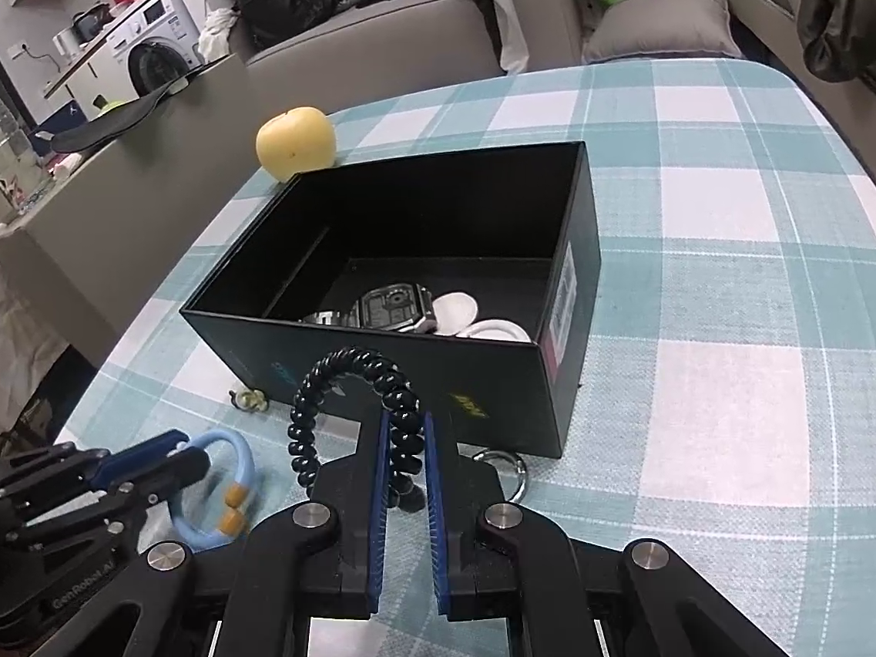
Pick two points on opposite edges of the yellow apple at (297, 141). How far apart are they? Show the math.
Real size ≈ 7.4 cm
Endpoints: (257, 155), (334, 130)
Size in the image = √((334 - 257)² + (155 - 130)²) = 81 px
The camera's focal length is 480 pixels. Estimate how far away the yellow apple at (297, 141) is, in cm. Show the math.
Distance = focal length · real size / size in the image = 480 · 7.4 / 81 = 43.9 cm
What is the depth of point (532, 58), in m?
1.200
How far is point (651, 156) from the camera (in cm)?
29.3
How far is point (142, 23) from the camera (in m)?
1.707
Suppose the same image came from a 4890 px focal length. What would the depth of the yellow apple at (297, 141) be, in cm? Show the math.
Distance = focal length · real size / size in the image = 4890 · 7.4 / 81 = 446.7 cm
